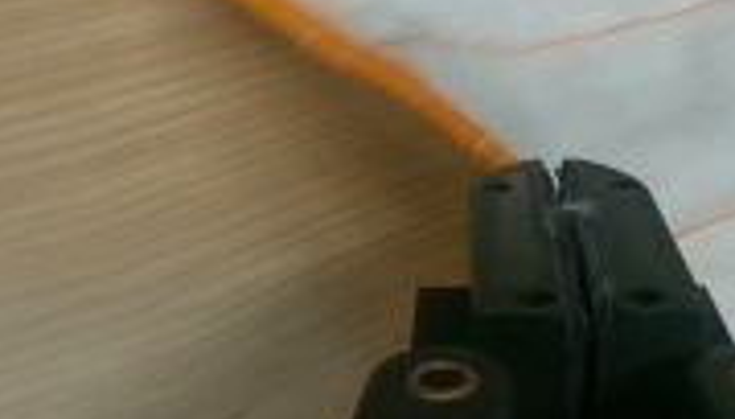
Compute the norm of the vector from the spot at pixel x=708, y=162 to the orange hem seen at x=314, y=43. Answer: Between the spot at pixel x=708, y=162 and the orange hem seen at x=314, y=43, the distance is 73 millimeters.
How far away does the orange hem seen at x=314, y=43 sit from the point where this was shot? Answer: The orange hem seen at x=314, y=43 lies at roughly 158 millimeters from the camera.
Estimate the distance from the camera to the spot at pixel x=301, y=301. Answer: The distance between the lens and the spot at pixel x=301, y=301 is 135 millimeters.
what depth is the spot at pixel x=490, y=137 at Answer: Relative to the camera, the spot at pixel x=490, y=137 sits at a depth of 150 millimeters.
